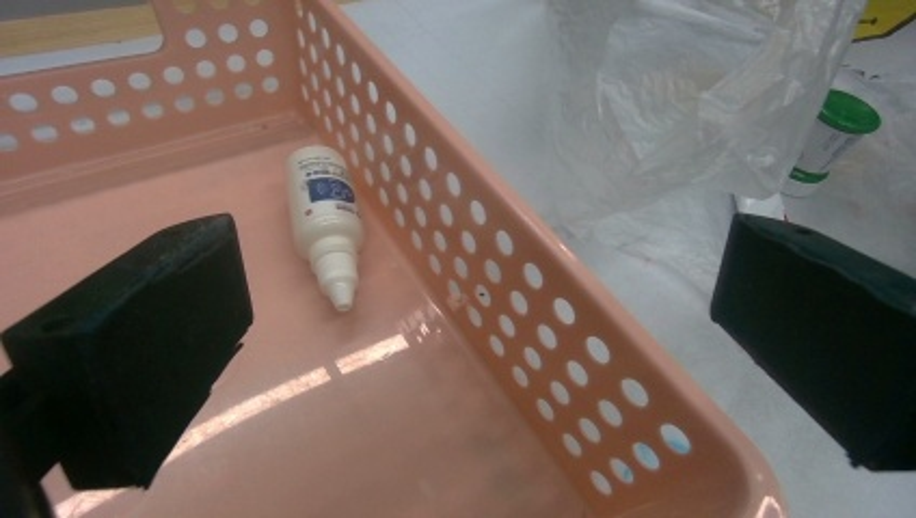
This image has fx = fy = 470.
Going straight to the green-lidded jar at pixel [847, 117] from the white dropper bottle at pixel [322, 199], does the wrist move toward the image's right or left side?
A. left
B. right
B. right
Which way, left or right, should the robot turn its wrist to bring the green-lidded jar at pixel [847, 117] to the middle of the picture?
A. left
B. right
B. right
